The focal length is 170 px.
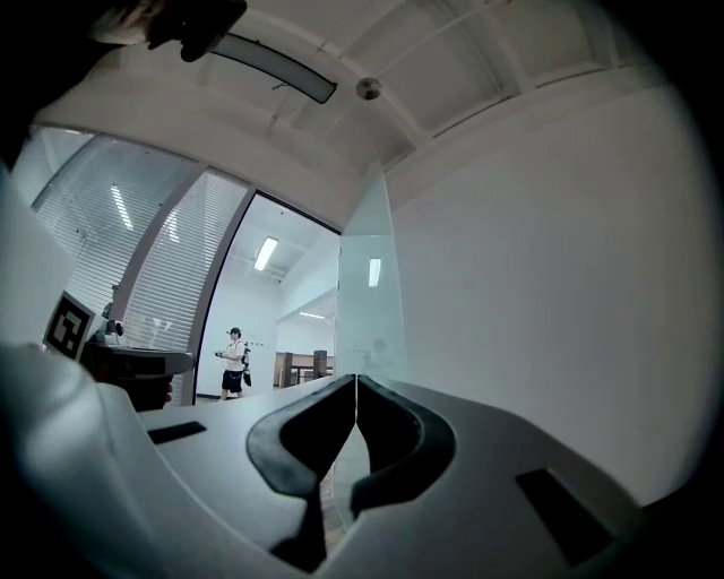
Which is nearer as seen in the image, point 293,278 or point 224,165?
point 224,165

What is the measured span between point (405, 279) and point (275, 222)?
9.809ft

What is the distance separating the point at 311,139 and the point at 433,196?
1.849 metres

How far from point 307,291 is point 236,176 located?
2350mm

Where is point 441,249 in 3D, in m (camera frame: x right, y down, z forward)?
(0.575, -0.290, 1.115)

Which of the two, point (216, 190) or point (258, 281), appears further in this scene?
point (258, 281)

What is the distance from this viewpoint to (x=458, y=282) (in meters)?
0.969

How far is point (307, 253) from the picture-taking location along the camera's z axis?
3.698 metres

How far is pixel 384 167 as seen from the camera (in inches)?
85.51

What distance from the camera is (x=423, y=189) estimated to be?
1.457m

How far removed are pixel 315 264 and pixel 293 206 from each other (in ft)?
6.411

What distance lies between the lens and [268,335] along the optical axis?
4111 mm

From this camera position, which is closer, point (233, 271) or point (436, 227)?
point (436, 227)

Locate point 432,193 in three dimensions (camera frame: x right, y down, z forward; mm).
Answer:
(637, -849, 1312)

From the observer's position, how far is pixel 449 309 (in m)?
0.973

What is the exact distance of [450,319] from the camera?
950 millimetres

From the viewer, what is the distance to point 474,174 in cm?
102.5
